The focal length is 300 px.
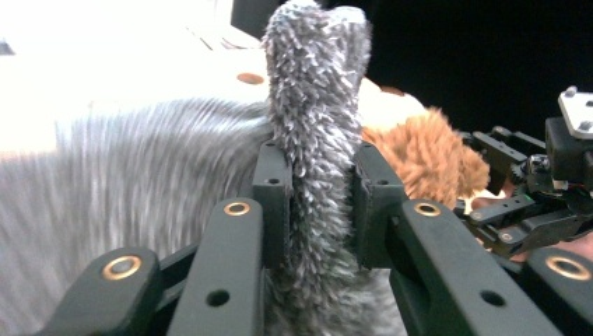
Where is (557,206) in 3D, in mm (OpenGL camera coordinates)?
(189, -28, -218)

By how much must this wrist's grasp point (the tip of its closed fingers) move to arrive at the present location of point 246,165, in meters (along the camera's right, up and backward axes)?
(-0.025, -0.004, -0.019)

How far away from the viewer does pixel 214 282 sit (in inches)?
2.11

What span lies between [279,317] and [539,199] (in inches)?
9.01

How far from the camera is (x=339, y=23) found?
9.9cm

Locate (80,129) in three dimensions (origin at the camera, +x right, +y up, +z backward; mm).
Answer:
(-91, 16, -127)

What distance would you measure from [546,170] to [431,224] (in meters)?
0.22

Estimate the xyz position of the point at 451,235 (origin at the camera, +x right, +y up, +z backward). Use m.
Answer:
(0.034, -0.015, -0.066)

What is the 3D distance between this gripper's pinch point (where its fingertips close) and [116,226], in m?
0.08

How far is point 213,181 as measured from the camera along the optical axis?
127mm

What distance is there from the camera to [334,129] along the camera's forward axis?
99mm

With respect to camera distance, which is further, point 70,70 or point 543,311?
point 70,70

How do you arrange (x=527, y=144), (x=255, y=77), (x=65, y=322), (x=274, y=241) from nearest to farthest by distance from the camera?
(x=65, y=322), (x=274, y=241), (x=527, y=144), (x=255, y=77)

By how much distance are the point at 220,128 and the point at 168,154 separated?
0.96 inches

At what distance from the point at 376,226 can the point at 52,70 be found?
41.0 centimetres

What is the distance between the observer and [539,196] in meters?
0.23

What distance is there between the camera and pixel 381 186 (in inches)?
3.20

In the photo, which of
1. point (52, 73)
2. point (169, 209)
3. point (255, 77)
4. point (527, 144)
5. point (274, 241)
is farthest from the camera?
point (255, 77)

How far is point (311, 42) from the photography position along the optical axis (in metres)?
0.10

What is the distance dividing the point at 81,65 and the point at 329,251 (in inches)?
16.10

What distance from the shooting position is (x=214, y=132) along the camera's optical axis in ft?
0.43

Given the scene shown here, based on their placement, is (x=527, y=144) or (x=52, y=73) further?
(x=52, y=73)

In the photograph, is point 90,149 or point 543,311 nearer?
point 543,311

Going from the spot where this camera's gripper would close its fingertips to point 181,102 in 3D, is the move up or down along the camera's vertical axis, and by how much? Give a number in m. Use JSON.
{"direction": "up", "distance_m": 0.026}

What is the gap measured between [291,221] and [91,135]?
0.315 ft

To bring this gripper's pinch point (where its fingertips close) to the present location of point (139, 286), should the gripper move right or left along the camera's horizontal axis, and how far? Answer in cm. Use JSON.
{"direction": "left", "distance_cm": 3.3}

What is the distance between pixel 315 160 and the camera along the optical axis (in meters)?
0.10
